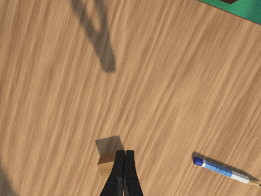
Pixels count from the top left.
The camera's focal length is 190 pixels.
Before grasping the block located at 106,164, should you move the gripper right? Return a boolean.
False
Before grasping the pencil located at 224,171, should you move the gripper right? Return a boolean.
True
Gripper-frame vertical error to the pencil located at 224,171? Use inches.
The gripper's vertical error to the pencil located at 224,171, expressed in its own frame, is 2.5 inches down.
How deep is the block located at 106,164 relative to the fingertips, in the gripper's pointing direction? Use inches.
Moving straight along its axis, the tool tip reaches the level of the block located at 106,164 after 2.6 inches.
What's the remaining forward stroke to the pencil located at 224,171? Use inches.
The pencil located at 224,171 lies ahead of the gripper tips, along the gripper axis, by 3.1 inches.
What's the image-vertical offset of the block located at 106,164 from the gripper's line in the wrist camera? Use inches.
The TCP, moving up or down in the tool frame to center on the block located at 106,164, needs to go 1.9 inches down.
